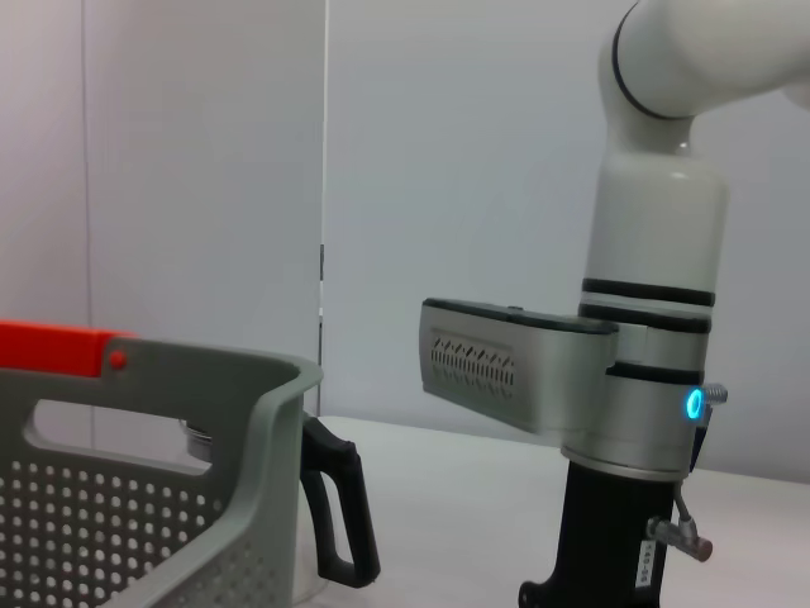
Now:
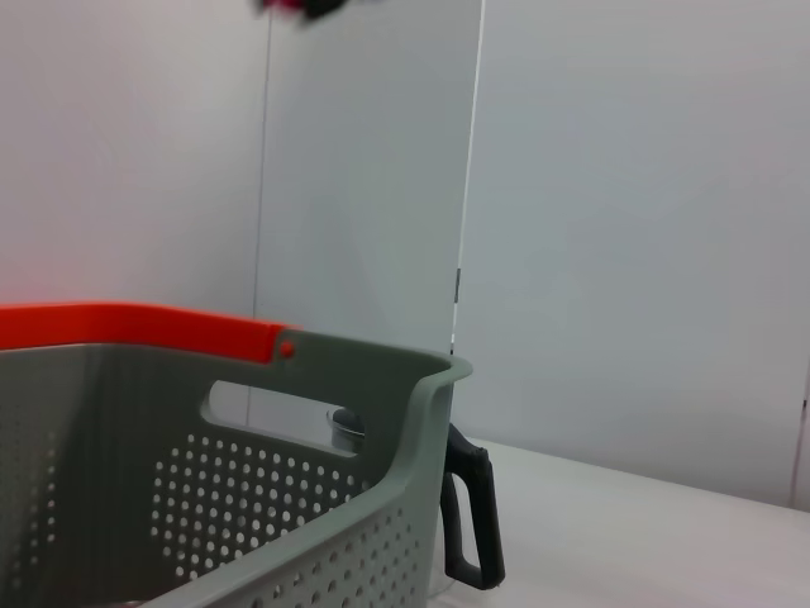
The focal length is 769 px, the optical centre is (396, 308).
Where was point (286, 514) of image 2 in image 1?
[132, 542]
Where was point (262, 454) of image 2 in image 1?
[99, 477]
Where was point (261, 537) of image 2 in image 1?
[106, 568]
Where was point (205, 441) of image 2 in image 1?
[33, 467]
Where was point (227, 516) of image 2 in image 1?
[66, 548]
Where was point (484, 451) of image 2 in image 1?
[350, 445]
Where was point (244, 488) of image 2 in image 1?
[83, 516]
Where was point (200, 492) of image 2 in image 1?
[33, 524]
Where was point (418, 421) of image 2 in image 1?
[260, 445]
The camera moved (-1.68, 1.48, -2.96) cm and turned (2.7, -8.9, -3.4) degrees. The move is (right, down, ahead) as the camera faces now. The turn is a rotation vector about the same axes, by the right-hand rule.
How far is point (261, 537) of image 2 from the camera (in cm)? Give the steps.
In image 1: (106, 568)
Lens distortion: small
Without the rotation = (106, 568) rotated by (-2.7, 8.9, 3.4) degrees = (217, 582)
Disparity in y = 582 - 537 = 45 px
Pixels from centre = 582 - 308 = 274 px
Depth = (focal length * move down - pixels from centre * move ahead) / disparity = (769 * 1.48 - 274 * (-2.96)) / 45 = (1138.12 - (-811.04)) / 45 = 1949.16 / 45 = 43.3 cm
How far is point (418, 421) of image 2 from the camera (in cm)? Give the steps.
In image 1: (260, 445)
Lens distortion: small
Without the rotation = (260, 445) rotated by (-2.7, 8.9, 3.4) degrees = (371, 476)
Disparity in y = 476 - 421 = 55 px
Pixels from centre = 476 - 308 = 168 px
Depth = (focal length * move down - pixels from centre * move ahead) / disparity = (769 * 1.48 - 168 * (-2.96)) / 55 = (1138.12 - (-497.28)) / 55 = 1635.4 / 55 = 29.7 cm
